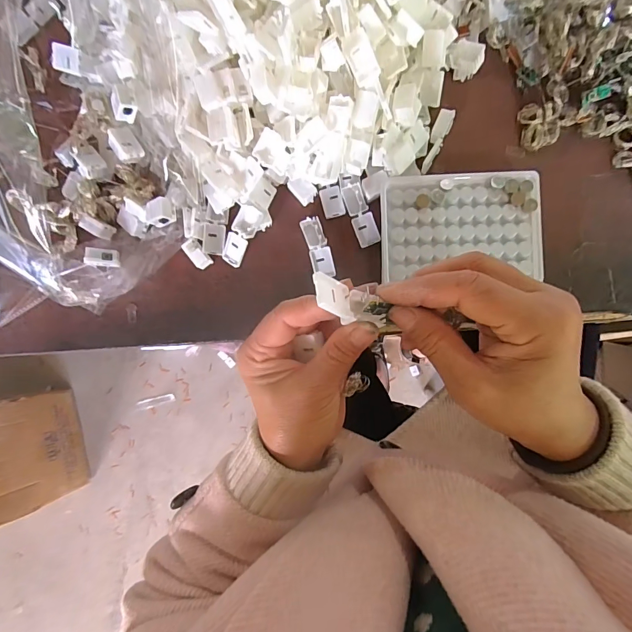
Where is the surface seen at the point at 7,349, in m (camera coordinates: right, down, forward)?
(-0.296, 0.034, 0.382)

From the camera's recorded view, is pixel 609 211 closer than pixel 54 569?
Yes

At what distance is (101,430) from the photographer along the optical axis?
110.0 cm

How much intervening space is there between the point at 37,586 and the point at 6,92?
1308mm

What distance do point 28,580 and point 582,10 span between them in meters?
1.623

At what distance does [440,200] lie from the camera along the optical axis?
1.090ft

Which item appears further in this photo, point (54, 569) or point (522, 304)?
point (54, 569)

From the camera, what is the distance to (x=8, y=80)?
36.5 centimetres

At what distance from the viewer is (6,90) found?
362 millimetres

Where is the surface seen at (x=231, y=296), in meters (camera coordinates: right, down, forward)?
(-0.078, -0.017, 0.369)

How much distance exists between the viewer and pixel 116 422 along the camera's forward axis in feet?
3.611

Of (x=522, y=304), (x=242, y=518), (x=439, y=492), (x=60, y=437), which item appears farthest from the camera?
(x=60, y=437)

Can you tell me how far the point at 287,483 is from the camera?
9.97 inches

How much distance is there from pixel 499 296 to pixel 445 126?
0.776ft

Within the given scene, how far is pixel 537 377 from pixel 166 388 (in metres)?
1.064

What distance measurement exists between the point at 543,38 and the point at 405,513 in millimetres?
411

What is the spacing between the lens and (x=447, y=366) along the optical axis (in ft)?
0.656

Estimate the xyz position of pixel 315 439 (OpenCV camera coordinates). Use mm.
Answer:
(0, 82, 251)

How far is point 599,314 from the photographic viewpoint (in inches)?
13.56

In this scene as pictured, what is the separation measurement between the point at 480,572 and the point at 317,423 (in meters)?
0.116

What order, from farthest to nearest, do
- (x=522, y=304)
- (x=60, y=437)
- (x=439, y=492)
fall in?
(x=60, y=437) > (x=439, y=492) > (x=522, y=304)

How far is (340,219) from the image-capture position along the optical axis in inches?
14.54

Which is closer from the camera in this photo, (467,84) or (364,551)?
(364,551)
